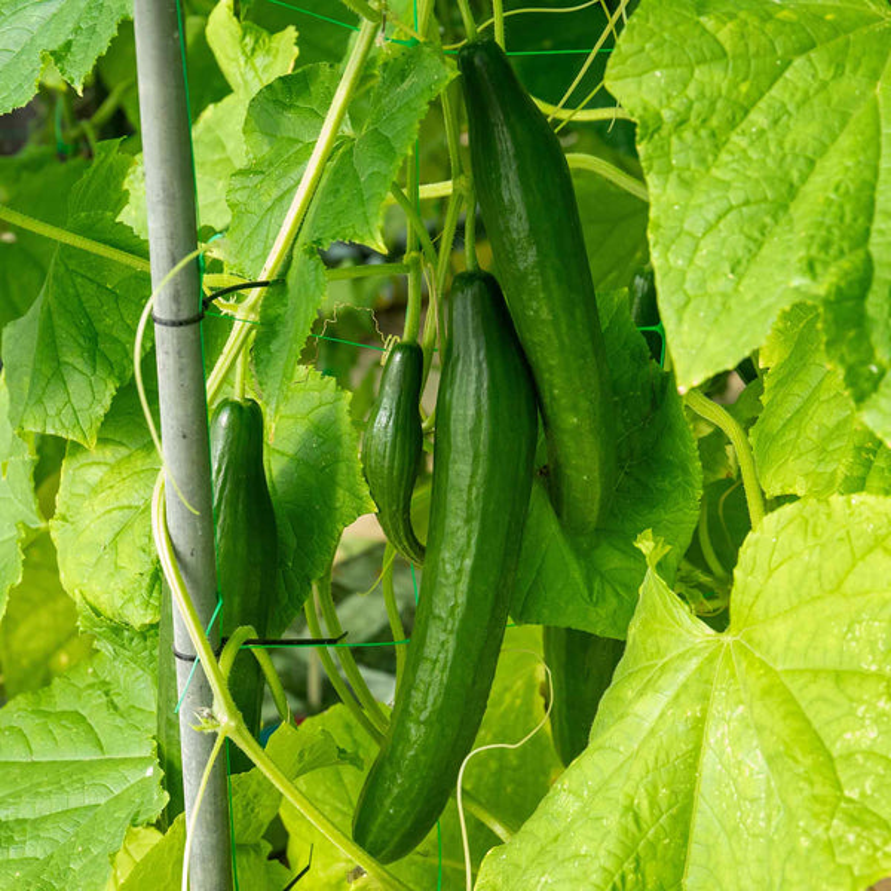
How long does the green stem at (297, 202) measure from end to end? 6.6 inches end to end.
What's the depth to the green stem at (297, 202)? I'd say 28.2 inches.
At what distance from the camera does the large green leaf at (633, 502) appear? That's 33.5 inches.
